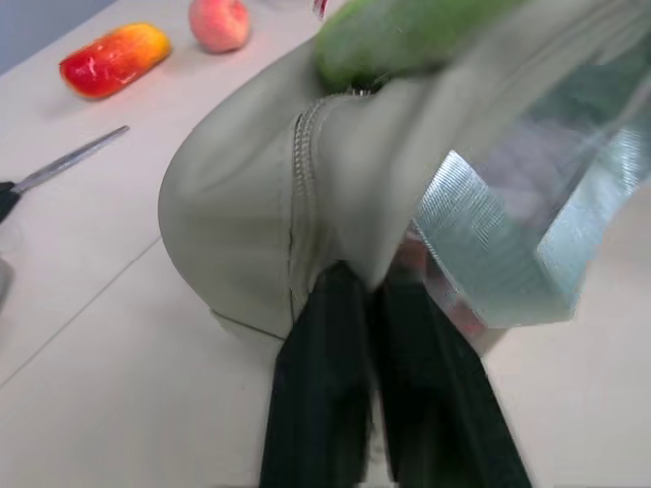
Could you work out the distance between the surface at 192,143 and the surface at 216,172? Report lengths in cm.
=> 1.1 centimeters or so.
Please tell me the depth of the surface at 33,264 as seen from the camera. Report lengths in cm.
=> I'd say 29.3 centimeters.
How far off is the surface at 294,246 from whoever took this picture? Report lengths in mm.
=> Around 103 millimeters.
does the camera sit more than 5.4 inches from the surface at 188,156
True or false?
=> false
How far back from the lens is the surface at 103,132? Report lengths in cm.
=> 37.2 centimeters or so.
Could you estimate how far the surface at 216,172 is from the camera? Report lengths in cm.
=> I'd estimate 10.6 centimeters.
